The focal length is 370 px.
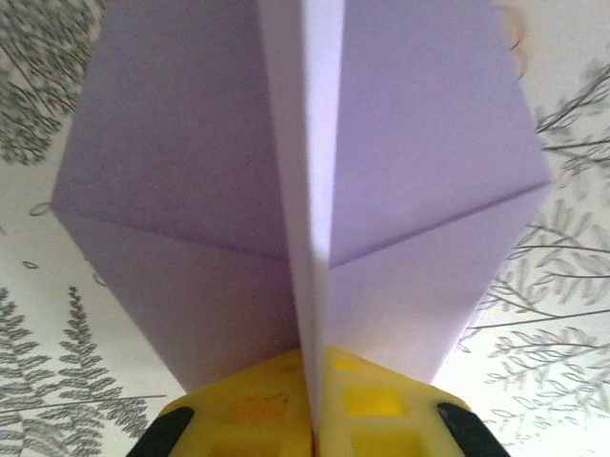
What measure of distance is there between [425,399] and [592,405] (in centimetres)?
7.3

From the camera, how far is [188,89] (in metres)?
0.076

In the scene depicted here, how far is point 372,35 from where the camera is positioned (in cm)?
7.7

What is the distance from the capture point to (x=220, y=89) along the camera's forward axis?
7.6 cm

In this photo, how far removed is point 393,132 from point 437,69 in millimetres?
16

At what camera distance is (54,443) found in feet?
0.340

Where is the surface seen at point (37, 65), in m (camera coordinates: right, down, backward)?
(-0.059, -0.036, -0.081)

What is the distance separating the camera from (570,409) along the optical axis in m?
0.103

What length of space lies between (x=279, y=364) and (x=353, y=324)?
22mm

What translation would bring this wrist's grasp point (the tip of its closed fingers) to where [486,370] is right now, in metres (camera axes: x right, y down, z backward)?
(0.047, 0.004, -0.006)

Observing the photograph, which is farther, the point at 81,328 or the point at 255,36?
the point at 81,328

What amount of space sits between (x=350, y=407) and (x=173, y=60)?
77mm

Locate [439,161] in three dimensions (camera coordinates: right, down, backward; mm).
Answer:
(30, -15, -84)

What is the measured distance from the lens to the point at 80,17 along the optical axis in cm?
7.9

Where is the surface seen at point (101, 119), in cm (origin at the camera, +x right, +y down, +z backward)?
(-4.3, -2.3, -7.7)

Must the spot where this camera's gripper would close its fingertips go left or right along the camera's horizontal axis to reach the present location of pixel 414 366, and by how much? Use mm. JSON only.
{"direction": "right", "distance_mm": 26}

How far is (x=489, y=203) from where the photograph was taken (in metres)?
0.087

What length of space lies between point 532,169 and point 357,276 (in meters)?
0.048

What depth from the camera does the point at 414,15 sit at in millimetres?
77

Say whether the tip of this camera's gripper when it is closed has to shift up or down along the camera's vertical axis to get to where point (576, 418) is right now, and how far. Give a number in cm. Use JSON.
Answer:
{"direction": "down", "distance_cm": 1.9}

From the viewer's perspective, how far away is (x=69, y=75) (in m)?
0.081

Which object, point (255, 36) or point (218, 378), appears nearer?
point (255, 36)

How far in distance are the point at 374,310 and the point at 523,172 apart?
0.158ft

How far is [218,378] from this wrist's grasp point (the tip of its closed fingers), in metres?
0.026
